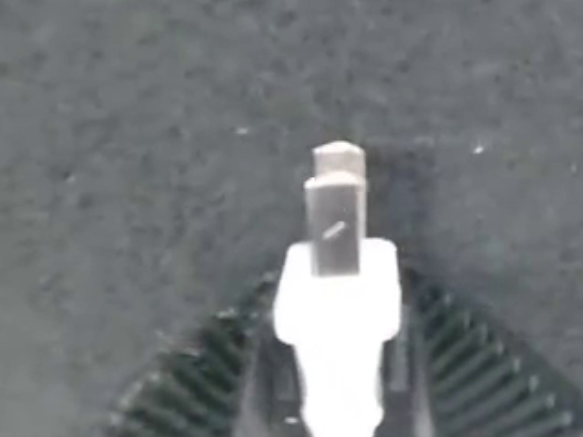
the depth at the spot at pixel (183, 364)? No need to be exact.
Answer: Around 10 cm.
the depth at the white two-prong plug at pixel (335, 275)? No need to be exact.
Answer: Around 10 cm.
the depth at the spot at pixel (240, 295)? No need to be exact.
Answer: Around 12 cm.
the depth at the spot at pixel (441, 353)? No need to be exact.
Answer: Around 10 cm.
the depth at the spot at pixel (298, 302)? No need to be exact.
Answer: Around 11 cm.
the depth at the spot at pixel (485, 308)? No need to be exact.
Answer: Around 12 cm.
